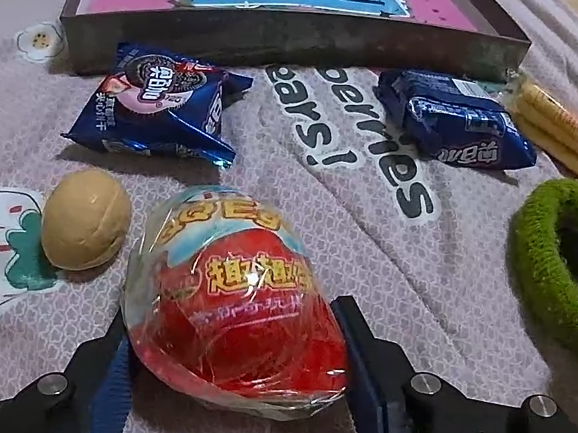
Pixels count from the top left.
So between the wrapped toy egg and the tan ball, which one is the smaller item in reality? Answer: The tan ball
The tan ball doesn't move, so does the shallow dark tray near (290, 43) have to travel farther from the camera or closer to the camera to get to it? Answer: Closer
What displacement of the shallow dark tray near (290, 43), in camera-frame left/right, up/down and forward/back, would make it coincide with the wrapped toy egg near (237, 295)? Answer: Left by 2.7 centimeters; down by 10.6 centimeters; back by 12.8 centimeters
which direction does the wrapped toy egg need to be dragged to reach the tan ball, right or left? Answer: Left
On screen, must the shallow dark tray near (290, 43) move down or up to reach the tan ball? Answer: Down
